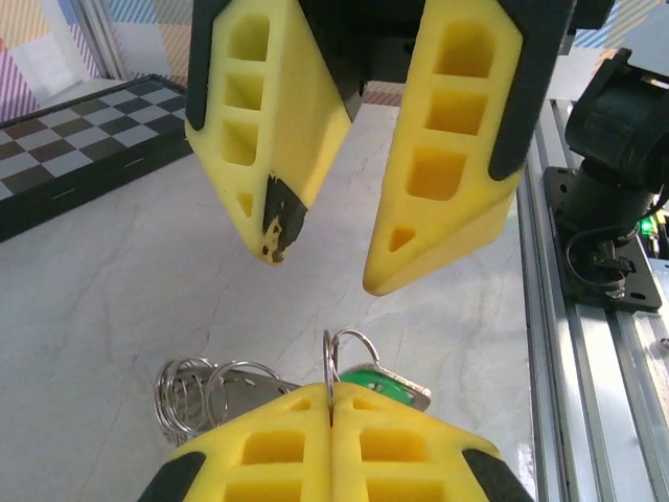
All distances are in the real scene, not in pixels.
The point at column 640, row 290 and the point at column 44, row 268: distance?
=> ~51.5 centimeters
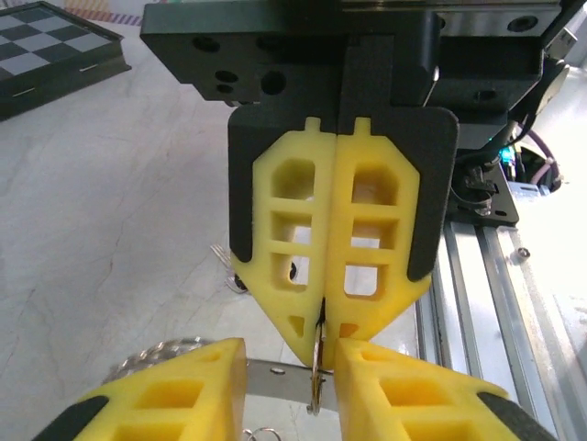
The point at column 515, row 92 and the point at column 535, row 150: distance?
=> ~38.5 centimeters
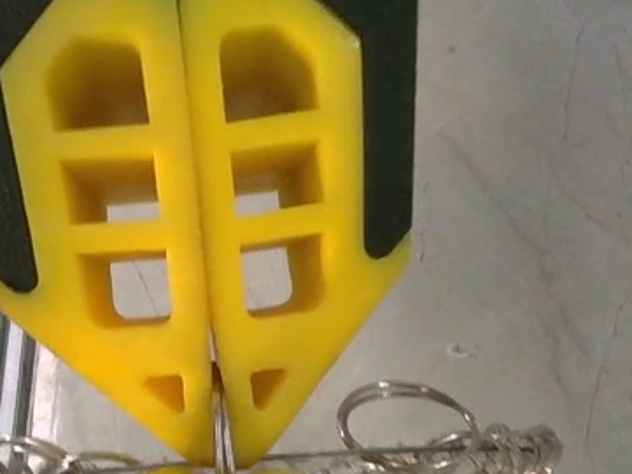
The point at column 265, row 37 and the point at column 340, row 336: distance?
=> ~3.8 centimeters
